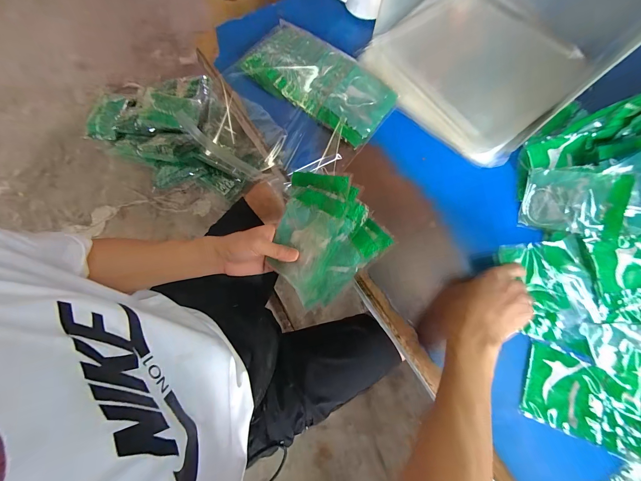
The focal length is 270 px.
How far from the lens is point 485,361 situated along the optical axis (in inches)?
12.04

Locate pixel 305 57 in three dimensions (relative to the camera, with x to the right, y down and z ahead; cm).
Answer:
(-2.9, -35.7, 53.0)

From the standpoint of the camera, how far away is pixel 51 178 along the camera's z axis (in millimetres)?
1281

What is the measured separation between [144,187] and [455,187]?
4.318 ft

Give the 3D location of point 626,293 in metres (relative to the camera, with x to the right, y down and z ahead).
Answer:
(0.469, 0.081, 0.416)

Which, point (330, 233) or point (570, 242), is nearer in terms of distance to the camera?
point (330, 233)

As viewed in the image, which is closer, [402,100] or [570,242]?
[570,242]

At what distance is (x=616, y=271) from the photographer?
422mm

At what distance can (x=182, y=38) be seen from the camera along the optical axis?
1.44 meters

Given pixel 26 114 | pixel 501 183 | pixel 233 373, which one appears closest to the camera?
pixel 233 373

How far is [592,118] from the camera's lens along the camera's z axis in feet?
1.41

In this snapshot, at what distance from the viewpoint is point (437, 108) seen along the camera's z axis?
526 mm

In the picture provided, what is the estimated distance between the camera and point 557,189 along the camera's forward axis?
1.476 ft

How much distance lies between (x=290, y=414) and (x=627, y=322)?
0.55 metres

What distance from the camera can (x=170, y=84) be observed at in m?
1.37

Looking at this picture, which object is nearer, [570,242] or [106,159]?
[570,242]

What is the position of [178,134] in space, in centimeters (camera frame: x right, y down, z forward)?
(-63.0, -47.3, 120.5)

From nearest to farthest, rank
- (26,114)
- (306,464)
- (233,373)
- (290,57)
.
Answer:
1. (233,373)
2. (290,57)
3. (306,464)
4. (26,114)

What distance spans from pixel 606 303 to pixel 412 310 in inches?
11.78

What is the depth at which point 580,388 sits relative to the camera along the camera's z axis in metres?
0.39

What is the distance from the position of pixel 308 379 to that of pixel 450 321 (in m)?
0.26

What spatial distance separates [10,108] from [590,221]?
2348 millimetres

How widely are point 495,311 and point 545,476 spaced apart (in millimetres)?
236
